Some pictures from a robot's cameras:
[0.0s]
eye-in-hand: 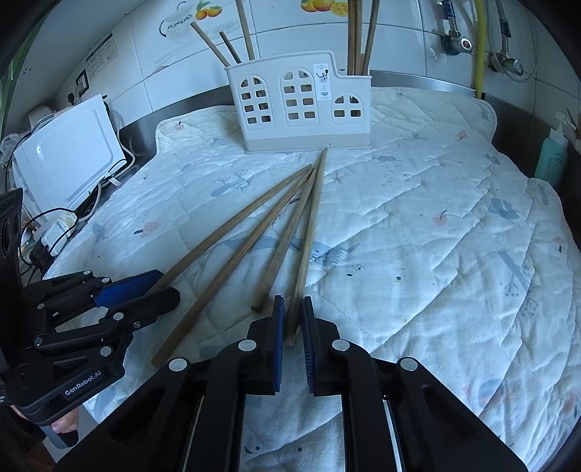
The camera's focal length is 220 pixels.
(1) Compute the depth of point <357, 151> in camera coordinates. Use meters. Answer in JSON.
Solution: {"result_m": 0.273}
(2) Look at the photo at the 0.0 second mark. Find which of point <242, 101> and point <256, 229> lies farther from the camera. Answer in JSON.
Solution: {"result": "point <242, 101>"}
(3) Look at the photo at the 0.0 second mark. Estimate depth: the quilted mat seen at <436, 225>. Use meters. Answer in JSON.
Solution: {"result_m": 0.155}
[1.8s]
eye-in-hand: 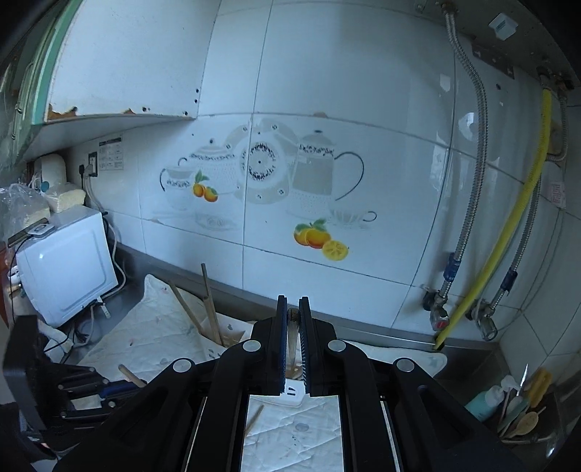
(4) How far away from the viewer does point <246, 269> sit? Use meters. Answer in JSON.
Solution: {"result_m": 0.458}
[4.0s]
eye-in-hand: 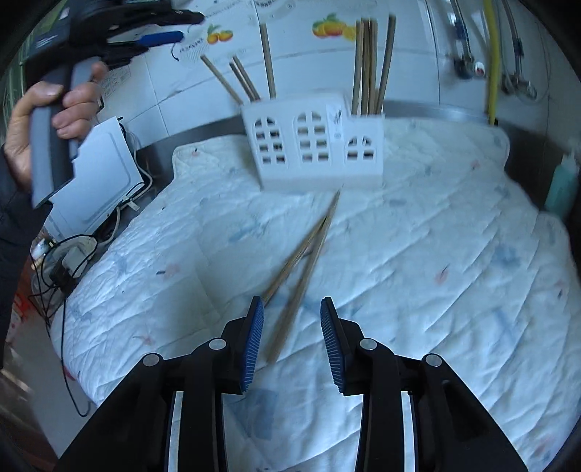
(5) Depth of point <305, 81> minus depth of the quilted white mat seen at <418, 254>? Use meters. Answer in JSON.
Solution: {"result_m": 0.152}
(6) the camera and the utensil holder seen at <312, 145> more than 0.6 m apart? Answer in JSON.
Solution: {"result": false}
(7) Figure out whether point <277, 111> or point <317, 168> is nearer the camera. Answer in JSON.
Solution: {"result": "point <277, 111>"}
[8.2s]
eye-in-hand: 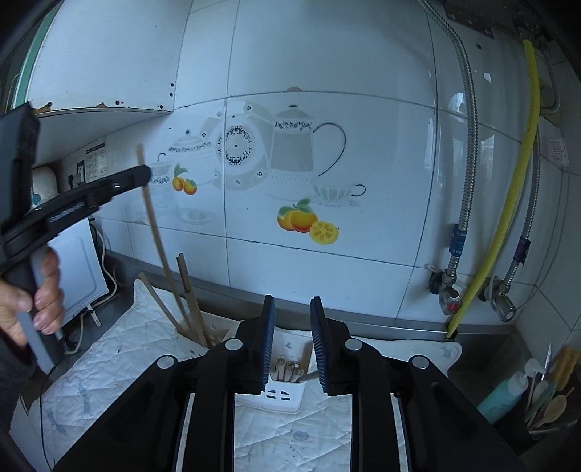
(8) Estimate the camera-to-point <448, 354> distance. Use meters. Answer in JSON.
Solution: {"result_m": 0.315}
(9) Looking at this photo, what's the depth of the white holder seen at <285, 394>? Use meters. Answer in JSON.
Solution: {"result_m": 0.271}
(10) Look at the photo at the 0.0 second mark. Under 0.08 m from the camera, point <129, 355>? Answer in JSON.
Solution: {"result": false}
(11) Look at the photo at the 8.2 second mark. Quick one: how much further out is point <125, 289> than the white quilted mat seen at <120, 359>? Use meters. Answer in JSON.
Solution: {"result_m": 0.236}
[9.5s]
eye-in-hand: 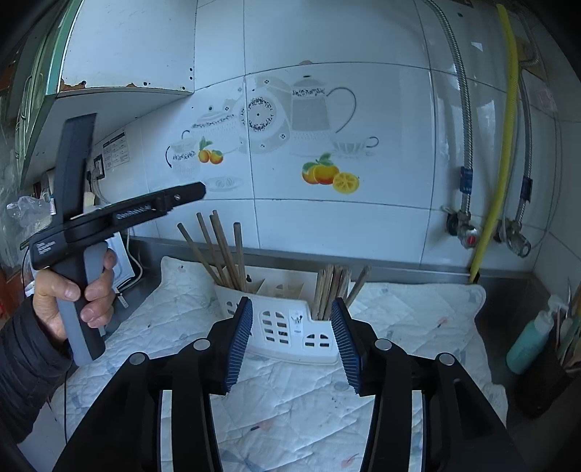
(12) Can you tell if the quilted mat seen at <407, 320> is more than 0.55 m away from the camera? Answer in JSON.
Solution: {"result": false}
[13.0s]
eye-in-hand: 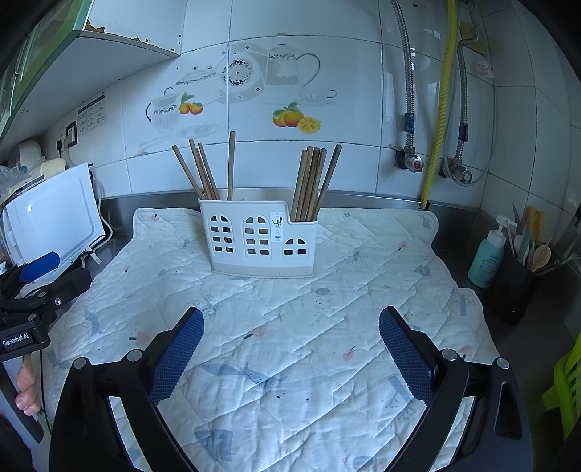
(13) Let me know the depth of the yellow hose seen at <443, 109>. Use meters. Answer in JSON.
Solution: {"result_m": 0.307}
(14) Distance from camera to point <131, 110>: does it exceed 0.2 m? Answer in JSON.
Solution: {"result": true}
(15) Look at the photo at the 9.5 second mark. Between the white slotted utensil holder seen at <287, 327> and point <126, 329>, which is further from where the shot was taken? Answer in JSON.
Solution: {"result": "point <126, 329>"}
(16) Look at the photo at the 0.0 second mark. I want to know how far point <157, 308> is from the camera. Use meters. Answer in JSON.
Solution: {"result_m": 0.123}
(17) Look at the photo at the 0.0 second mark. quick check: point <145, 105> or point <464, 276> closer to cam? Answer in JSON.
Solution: {"result": "point <464, 276>"}
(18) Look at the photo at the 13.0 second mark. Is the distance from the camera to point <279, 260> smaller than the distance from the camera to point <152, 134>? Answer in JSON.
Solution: {"result": true}
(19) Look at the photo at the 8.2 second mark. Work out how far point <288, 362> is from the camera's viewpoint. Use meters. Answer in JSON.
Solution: {"result_m": 0.264}
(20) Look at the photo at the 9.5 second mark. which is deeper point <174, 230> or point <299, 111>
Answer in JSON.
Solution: {"result": "point <174, 230>"}
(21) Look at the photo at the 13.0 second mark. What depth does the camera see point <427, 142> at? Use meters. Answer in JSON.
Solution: {"result_m": 0.391}
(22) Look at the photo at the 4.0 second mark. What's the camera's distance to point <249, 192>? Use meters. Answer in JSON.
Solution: {"result_m": 0.353}
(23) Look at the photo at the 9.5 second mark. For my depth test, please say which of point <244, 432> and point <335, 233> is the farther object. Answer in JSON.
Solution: {"result": "point <335, 233>"}
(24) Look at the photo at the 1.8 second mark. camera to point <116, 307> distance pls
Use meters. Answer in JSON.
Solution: {"result_m": 0.488}
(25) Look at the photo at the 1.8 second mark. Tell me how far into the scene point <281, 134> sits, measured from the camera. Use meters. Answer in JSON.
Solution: {"result_m": 0.333}
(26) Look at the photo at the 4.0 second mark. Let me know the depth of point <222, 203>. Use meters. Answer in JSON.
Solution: {"result_m": 0.341}
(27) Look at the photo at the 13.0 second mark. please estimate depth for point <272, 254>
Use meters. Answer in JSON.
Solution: {"result_m": 0.371}
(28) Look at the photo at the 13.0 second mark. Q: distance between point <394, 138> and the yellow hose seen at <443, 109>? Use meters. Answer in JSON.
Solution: {"result_m": 0.137}
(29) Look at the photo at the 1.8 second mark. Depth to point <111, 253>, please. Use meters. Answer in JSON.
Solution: {"result_m": 0.521}
